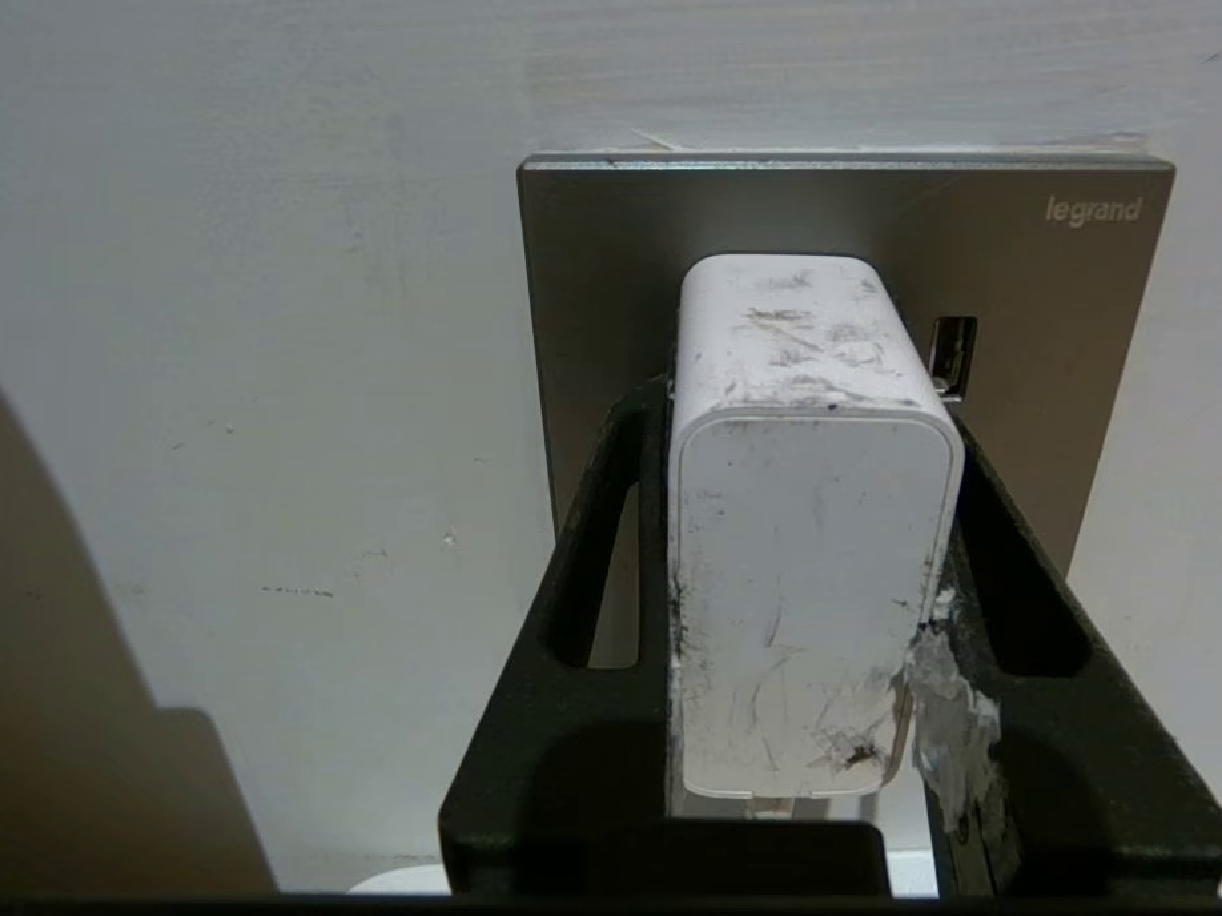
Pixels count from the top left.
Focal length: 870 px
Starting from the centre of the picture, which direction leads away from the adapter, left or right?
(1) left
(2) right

1

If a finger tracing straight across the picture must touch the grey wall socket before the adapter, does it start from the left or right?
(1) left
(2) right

2

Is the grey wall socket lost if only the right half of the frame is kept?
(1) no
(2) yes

1

